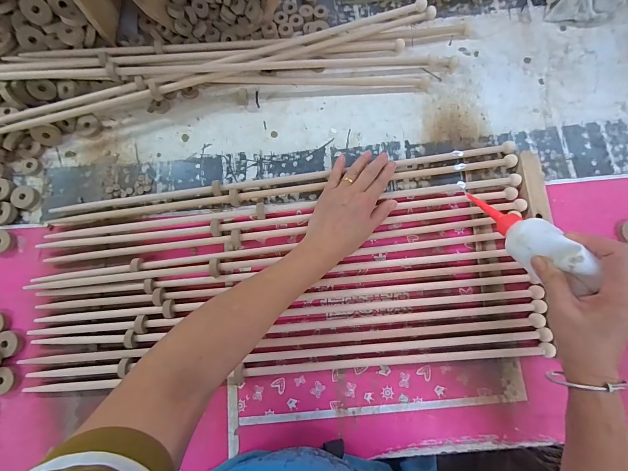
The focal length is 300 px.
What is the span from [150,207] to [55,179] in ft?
0.526

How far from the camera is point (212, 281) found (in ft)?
1.386

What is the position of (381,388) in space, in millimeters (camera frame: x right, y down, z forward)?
(91, 208, 407)

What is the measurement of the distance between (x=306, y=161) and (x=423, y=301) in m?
0.273

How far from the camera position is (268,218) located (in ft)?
1.473

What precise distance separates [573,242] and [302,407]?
37.4 centimetres

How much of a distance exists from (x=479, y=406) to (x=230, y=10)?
0.694 meters

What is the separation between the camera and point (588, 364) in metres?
0.294

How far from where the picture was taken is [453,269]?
43.5cm

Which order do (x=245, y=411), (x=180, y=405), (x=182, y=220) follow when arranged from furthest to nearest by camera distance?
(x=182, y=220) → (x=245, y=411) → (x=180, y=405)

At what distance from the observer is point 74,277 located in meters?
0.427

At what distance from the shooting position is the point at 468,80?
1.611 ft

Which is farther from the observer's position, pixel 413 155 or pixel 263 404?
pixel 413 155

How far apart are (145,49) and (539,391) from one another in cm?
73.9

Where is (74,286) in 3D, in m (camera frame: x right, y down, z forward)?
(-0.340, 0.073, 0.426)

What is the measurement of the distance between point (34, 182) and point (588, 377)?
75.4cm

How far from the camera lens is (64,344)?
42.2cm

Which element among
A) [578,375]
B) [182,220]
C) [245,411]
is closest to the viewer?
[578,375]

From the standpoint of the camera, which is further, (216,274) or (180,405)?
(216,274)

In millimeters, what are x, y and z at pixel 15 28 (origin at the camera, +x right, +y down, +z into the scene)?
(-433, -300, 434)

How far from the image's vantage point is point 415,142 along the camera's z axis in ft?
1.562

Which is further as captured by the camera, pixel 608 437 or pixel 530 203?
pixel 530 203

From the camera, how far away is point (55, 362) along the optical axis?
1.363ft
